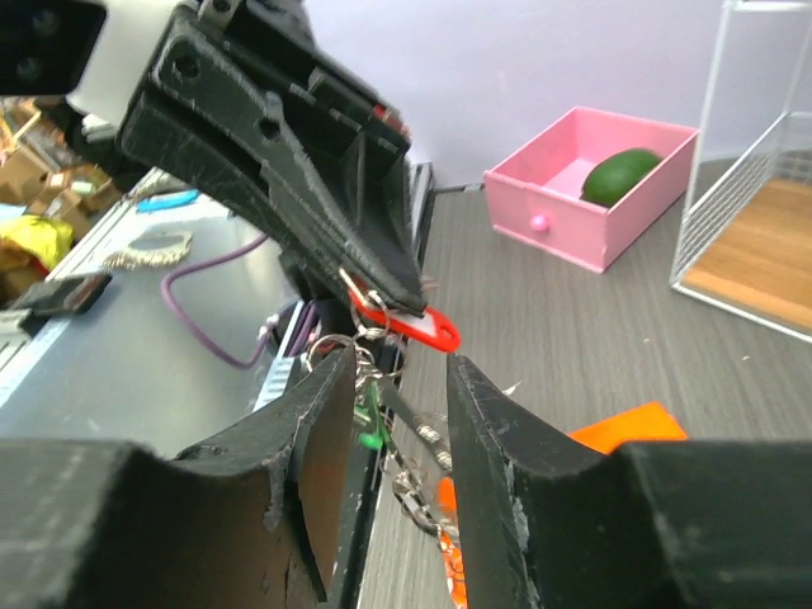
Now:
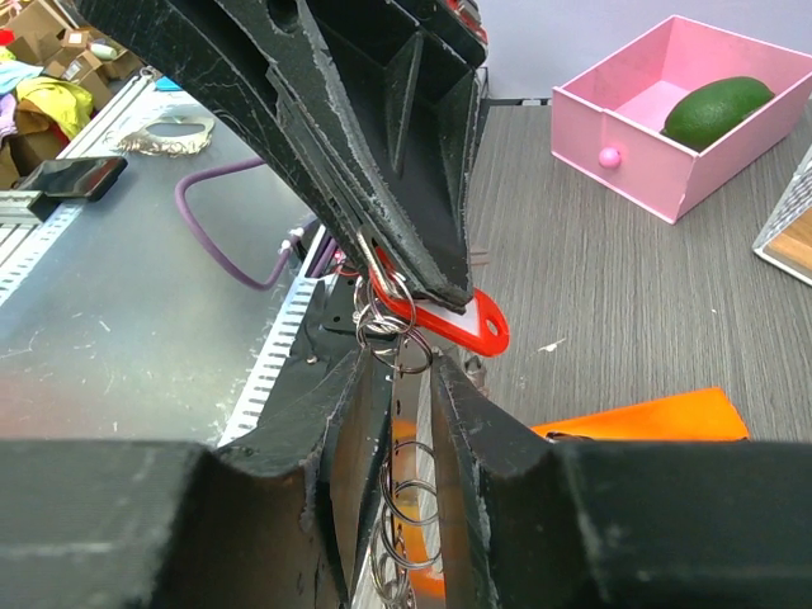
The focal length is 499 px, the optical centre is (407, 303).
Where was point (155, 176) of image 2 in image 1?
[138, 287]
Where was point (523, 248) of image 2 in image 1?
[476, 308]
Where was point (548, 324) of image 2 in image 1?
[505, 370]
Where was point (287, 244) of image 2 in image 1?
[264, 330]
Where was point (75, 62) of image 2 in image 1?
[56, 200]
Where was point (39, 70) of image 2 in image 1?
[23, 209]
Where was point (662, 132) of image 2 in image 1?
[581, 198]
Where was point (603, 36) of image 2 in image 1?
[523, 129]
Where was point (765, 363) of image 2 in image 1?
[696, 378]
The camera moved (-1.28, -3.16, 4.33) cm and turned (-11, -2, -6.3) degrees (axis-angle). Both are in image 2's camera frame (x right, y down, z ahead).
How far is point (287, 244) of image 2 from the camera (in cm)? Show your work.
Match in image 1: (264, 330)
Lens distortion: small
Corrected for the turn = (264, 330) rotated by (11, 2, 6.3) degrees = (284, 219)
Shift in y = 219 − 244 = -25 px
Pixels from centre = 219 − 303 = -84 px
Depth = (focal length × move down − pixels from centre × move ahead) ÷ shift = (499 × (-3.16) − (-84) × 4.33) ÷ (-25) = (-1576.84 − (-363.72)) ÷ (-25) = -1213.12 ÷ (-25) = 48.5 cm
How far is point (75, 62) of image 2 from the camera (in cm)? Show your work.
Match in image 1: (56, 200)
Lens distortion: small
Corrected for the turn = (56, 200) rotated by (11, 2, 6.3) degrees = (78, 59)
Shift in x = 78 − 75 = 3 px, too small to triangulate
Estimated depth ≈ 245.3 cm
